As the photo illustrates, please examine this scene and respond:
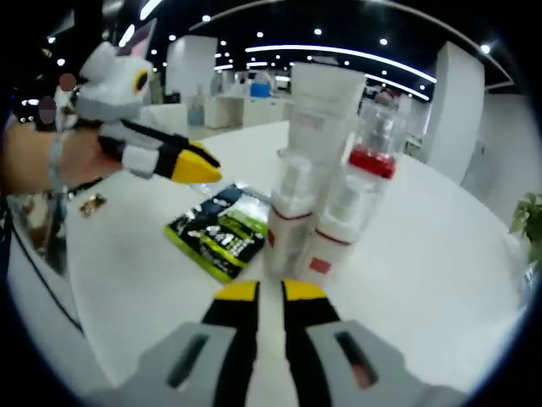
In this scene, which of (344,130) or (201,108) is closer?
(344,130)

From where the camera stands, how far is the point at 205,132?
3035 mm

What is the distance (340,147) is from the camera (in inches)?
4.90

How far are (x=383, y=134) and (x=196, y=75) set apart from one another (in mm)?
4377

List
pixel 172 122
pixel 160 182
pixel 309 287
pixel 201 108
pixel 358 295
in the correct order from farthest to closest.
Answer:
pixel 201 108, pixel 172 122, pixel 160 182, pixel 358 295, pixel 309 287

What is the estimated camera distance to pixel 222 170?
34.8 centimetres

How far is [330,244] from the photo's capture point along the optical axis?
0.362 ft

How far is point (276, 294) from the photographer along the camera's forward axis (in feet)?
0.511

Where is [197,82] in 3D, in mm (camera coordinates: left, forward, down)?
(1653, 3074, -2697)

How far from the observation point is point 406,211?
11.50 inches

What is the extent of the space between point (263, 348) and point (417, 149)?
2.782m

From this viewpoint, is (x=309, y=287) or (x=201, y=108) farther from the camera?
(x=201, y=108)

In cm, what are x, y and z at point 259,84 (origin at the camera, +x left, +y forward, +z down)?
(18.9, 240.0, -190.3)

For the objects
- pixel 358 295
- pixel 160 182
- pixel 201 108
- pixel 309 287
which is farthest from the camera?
pixel 201 108

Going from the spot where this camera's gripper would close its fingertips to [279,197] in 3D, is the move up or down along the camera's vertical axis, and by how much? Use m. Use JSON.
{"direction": "up", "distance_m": 0.059}

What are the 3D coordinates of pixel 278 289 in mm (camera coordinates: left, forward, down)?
(-7, 161, 86)

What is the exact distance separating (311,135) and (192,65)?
14.433 ft

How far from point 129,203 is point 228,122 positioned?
11.392ft

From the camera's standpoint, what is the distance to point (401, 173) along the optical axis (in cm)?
47.3

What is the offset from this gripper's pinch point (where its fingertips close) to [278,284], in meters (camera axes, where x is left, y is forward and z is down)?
(0.004, 0.038, 0.027)

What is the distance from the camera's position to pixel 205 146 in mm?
462

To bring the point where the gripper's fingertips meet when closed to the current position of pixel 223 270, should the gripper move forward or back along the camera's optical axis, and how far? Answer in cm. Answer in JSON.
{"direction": "forward", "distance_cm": 4.0}

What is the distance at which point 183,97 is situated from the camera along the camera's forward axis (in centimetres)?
307.5

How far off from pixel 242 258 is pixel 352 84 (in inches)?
7.50

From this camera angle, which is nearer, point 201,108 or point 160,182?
point 160,182

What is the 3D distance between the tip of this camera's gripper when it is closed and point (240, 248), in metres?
0.079

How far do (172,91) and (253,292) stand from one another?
170.33 inches
